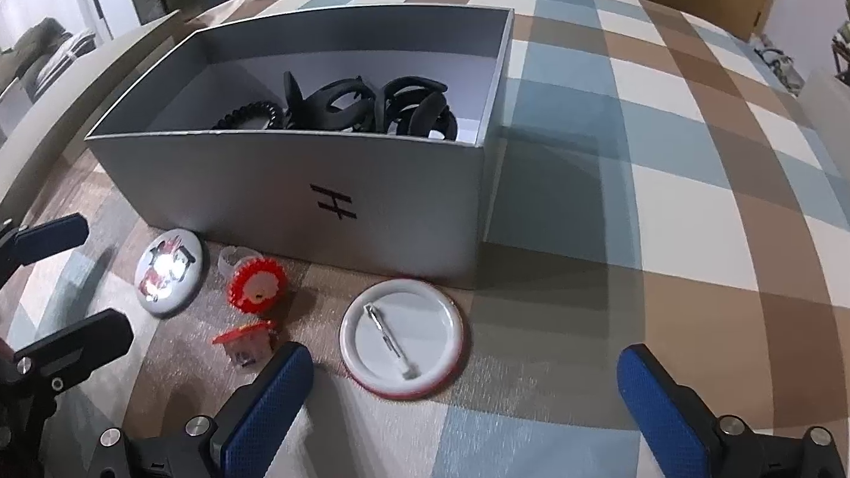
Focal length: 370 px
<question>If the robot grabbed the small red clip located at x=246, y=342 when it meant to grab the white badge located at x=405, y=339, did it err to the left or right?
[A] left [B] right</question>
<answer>[A] left</answer>
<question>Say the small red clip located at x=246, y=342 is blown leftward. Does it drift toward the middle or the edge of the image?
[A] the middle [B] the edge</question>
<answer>[B] the edge</answer>
